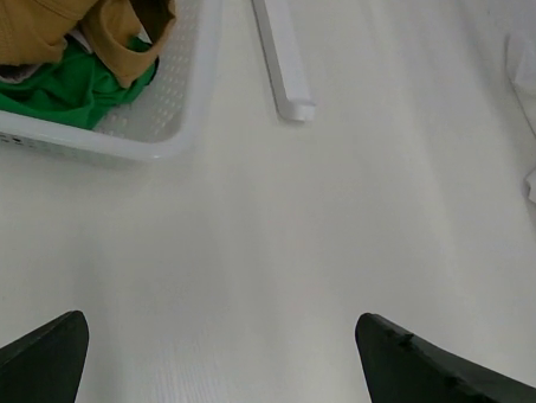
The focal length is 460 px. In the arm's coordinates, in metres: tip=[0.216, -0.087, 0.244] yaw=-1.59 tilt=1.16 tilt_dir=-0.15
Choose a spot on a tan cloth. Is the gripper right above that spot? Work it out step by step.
Tan cloth: at (20, 16)
Going straight down, the gripper lands at: (138, 363)
Offset right in the image ≈ -0.098 m
Offset up in the image ≈ 0.185 m
Image right, in the arm's axes = (cos(yaw), sin(yaw)) = (cos(-1.59), sin(-1.59)) = (-0.019, -1.000)
Image up, in the arm's axes = (-sin(yaw), cos(yaw)) = (1.000, -0.019)
Move = offset right × image right + offset up × image up = -0.098 × (-0.019, -1.000) + 0.185 × (1.000, -0.019) = (0.187, 0.094) m
New position = tip + move = (0.216, -0.087) + (0.187, 0.094) = (0.403, 0.007) m
Distance to move = √(0.187² + 0.094²) = 0.209 m
Lined up (within 0.02 m)? 0.209 ≥ 0.02, so no
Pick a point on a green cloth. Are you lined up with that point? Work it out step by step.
Green cloth: at (72, 91)
Going straight down, the gripper lands at: (138, 363)
Offset right in the image ≈ -0.069 m
Offset up in the image ≈ 0.185 m
Image right, in the arm's axes = (cos(yaw), sin(yaw)) = (cos(-1.59), sin(-1.59)) = (-0.019, -1.000)
Image up, in the arm's axes = (-sin(yaw), cos(yaw)) = (1.000, -0.019)
Move = offset right × image right + offset up × image up = -0.069 × (-0.019, -1.000) + 0.185 × (1.000, -0.019) = (0.186, 0.065) m
New position = tip + move = (0.216, -0.087) + (0.186, 0.065) = (0.402, -0.022) m
Distance to move = √(0.186² + 0.065²) = 0.197 m
Lined up (within 0.02 m)? 0.197 ≥ 0.02, so no
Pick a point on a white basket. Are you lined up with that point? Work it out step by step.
White basket: at (128, 127)
Going straight down, the gripper lands at: (138, 363)
Offset right in the image ≈ -0.024 m
Offset up in the image ≈ 0.206 m
Image right, in the arm's axes = (cos(yaw), sin(yaw)) = (cos(-1.59), sin(-1.59)) = (-0.019, -1.000)
Image up, in the arm's axes = (-sin(yaw), cos(yaw)) = (1.000, -0.019)
Move = offset right × image right + offset up × image up = -0.024 × (-0.019, -1.000) + 0.206 × (1.000, -0.019) = (0.206, 0.020) m
New position = tip + move = (0.216, -0.087) + (0.206, 0.020) = (0.422, -0.067) m
Distance to move = √(0.206² + 0.020²) = 0.207 m
Lined up (within 0.02 m)? 0.207 ≥ 0.02, so no
